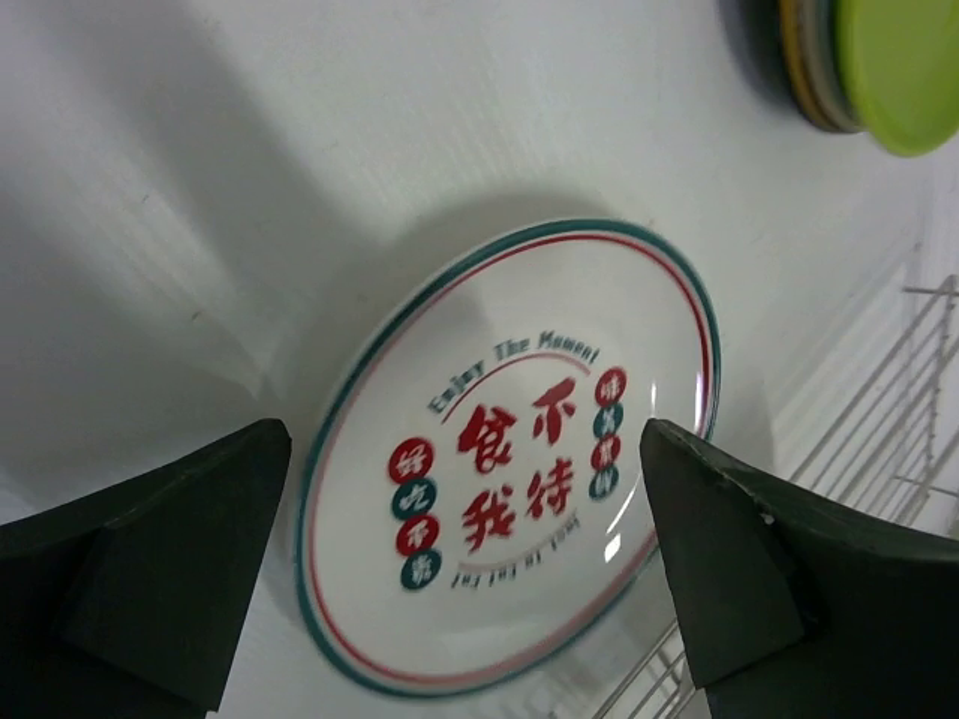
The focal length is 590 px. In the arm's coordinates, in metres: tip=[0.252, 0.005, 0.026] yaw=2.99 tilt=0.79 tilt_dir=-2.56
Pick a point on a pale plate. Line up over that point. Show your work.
Pale plate: pixel (474, 525)
Where the gripper would land: (401, 386)
Error right in the picture ~ 0.025 m
Error up in the picture ~ -0.062 m
Picture right, in the arm's axes = (cos(yaw), sin(yaw)) = (cos(2.99), sin(2.99)) = (-0.989, 0.151)
Picture up, in the arm's axes = (-sin(yaw), cos(yaw)) = (-0.151, -0.989)
Move = error right * picture right + error up * picture up = 0.025 * (-0.989, 0.151) + (-0.062) * (-0.151, -0.989) = (-0.015, 0.065) m
Goal = tip + move = (0.252, 0.005) + (-0.015, 0.065) = (0.237, 0.070) m
Distance to move = sqrt((-0.015)**2 + 0.065**2) = 0.067 m
Lined up before moving (within 0.02 m)? 0.067 >= 0.02, so no
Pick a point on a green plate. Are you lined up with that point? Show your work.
Green plate: pixel (896, 48)
Where the gripper would land: (401, 386)
Error right in the picture ~ 0.189 m
Error up in the picture ~ 0.095 m
Picture right, in the arm's axes = (cos(yaw), sin(yaw)) = (cos(2.99), sin(2.99)) = (-0.989, 0.151)
Picture up, in the arm's axes = (-sin(yaw), cos(yaw)) = (-0.151, -0.989)
Move = error right * picture right + error up * picture up = 0.189 * (-0.989, 0.151) + 0.095 * (-0.151, -0.989) = (-0.201, -0.065) m
Goal = tip + move = (0.252, 0.005) + (-0.201, -0.065) = (0.051, -0.060) m
Distance to move = sqrt((-0.201)**2 + (-0.065)**2) = 0.211 m
Lined up (within 0.02 m)? 0.211 >= 0.02, so no
